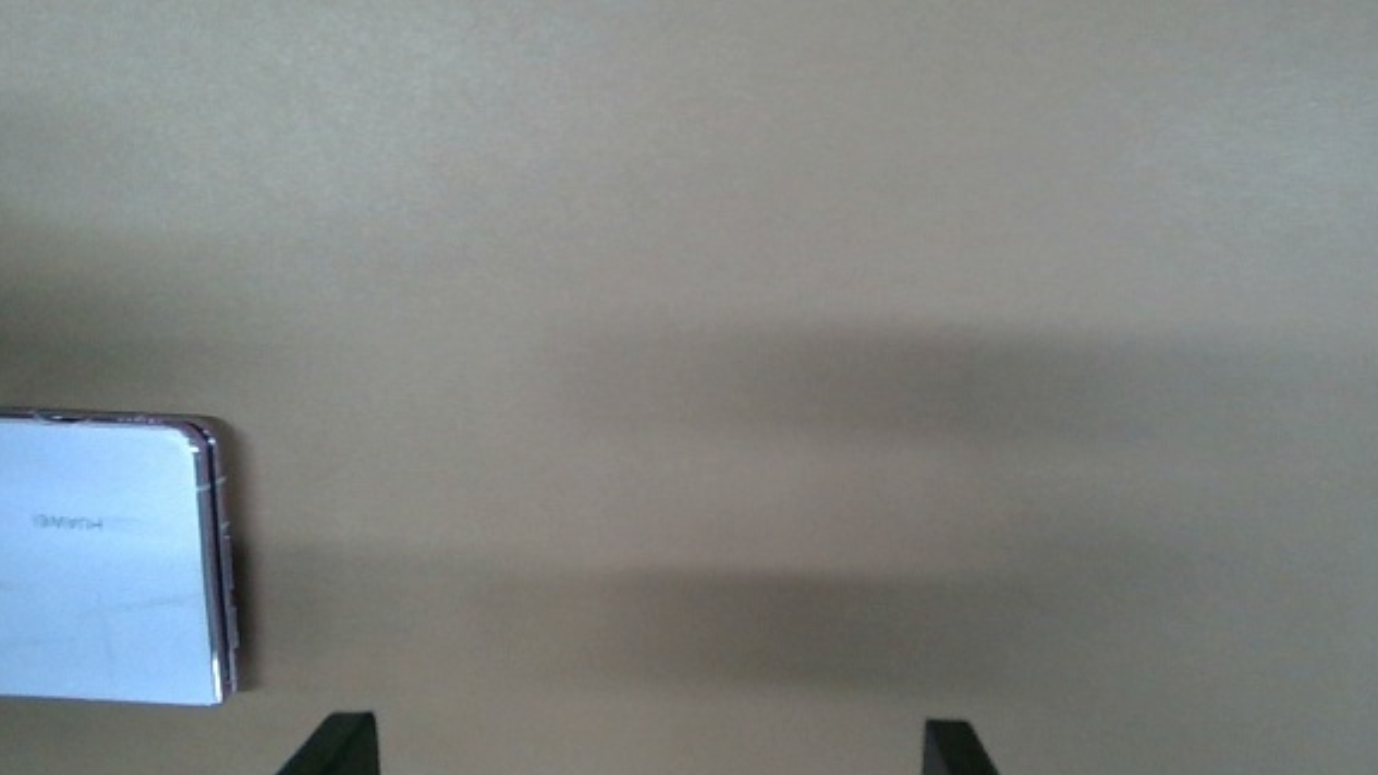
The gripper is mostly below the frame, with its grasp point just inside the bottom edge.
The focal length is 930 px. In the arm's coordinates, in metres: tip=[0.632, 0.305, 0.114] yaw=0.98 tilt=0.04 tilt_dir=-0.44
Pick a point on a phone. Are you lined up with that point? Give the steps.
Phone: pixel (89, 532)
Where the gripper would land: (679, 540)
Offset right in the image ≈ -0.166 m
Offset up in the image ≈ 0.012 m
Image right, in the arm's axes = (cos(yaw), sin(yaw)) = (cos(0.98), sin(0.98)) = (0.557, 0.830)
Image up, in the arm's axes = (-sin(yaw), cos(yaw)) = (-0.830, 0.557)
Move = offset right × image right + offset up × image up = -0.166 × (0.557, 0.830) + 0.012 × (-0.830, 0.557) = (-0.102, -0.131) m
Goal = tip + move = (0.632, 0.305) + (-0.102, -0.131) = (0.530, 0.174) m
Length of the move = √((-0.102)² + (-0.131)²) = 0.166 m
Lined up (within 0.02 m)? 0.166 ≥ 0.02, so no
